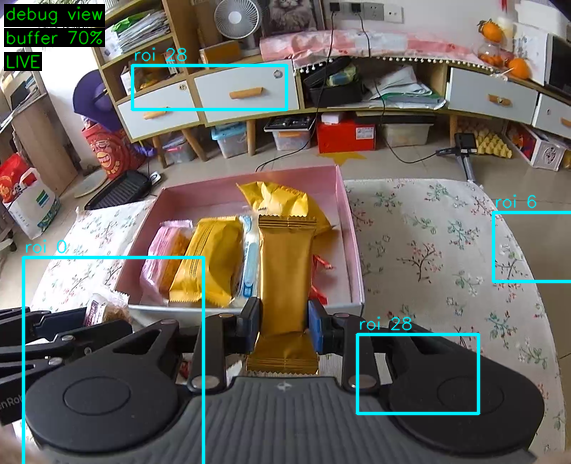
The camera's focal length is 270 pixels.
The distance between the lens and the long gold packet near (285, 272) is 0.15m.
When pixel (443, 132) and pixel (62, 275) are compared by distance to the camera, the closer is pixel (62, 275).
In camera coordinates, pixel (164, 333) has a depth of 0.08m.
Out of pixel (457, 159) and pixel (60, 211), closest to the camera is pixel (457, 159).
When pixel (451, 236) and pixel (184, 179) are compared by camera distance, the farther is pixel (184, 179).
